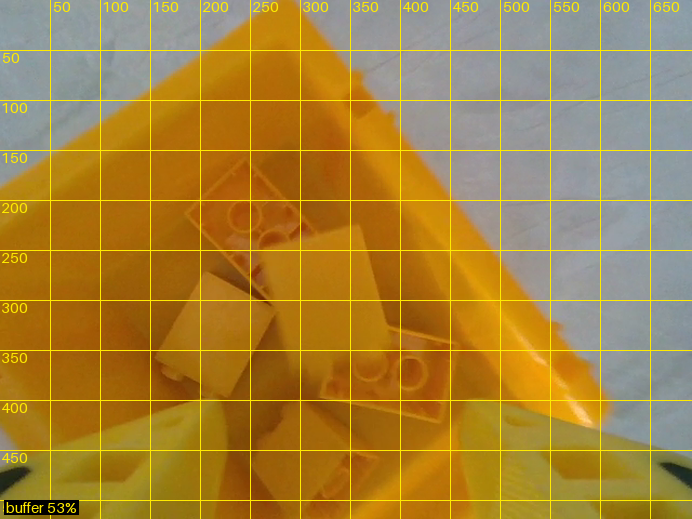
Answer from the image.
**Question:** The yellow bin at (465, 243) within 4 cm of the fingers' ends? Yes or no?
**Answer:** no

